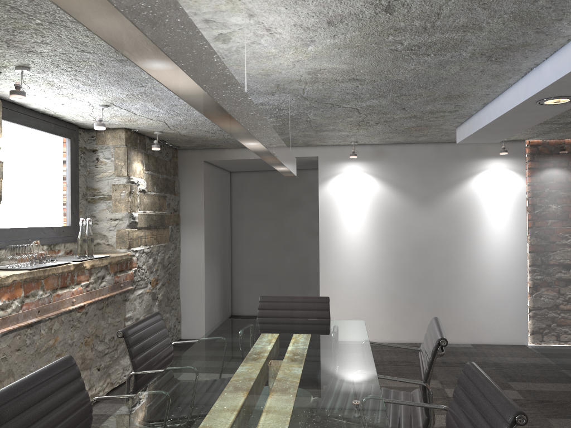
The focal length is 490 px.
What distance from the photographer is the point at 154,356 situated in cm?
255

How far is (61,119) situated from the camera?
3.88 meters

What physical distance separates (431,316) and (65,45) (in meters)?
4.40

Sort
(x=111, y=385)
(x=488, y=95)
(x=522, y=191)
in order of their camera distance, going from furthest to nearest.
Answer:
(x=522, y=191)
(x=111, y=385)
(x=488, y=95)

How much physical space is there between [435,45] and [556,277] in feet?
10.2

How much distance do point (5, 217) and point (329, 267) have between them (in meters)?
3.22

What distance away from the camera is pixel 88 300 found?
3487 millimetres

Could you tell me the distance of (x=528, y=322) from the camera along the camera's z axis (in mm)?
5160

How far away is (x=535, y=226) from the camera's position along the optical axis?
497 cm

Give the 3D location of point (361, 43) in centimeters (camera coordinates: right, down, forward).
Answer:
(35, -78, 224)

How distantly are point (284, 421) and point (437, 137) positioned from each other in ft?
13.0

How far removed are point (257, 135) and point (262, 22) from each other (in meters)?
0.59

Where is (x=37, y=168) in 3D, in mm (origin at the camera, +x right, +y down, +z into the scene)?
(-1814, -336, 3611)

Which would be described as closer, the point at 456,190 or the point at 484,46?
the point at 484,46

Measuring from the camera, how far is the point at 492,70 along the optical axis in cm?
268

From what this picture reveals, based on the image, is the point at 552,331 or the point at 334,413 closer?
the point at 334,413

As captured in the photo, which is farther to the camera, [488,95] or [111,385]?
[111,385]

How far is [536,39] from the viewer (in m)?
2.22

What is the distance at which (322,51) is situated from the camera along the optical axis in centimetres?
235

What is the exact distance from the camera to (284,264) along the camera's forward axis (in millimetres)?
6843

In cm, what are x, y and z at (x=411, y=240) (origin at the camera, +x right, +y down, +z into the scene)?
(135, 28, 532)

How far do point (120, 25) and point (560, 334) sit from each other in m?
4.79

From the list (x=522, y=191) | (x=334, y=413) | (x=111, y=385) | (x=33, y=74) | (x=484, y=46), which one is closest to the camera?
(x=334, y=413)
